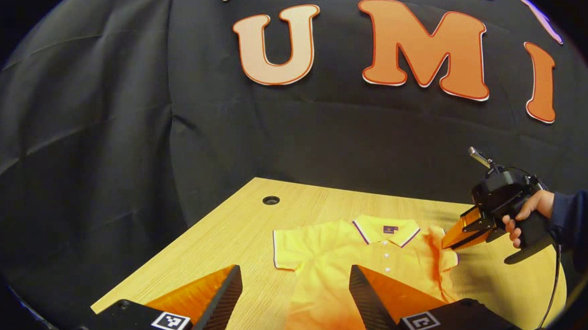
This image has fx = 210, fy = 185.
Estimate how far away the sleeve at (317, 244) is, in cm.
48.4
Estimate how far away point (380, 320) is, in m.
0.079
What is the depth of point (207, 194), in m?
0.853
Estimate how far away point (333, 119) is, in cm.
64.1
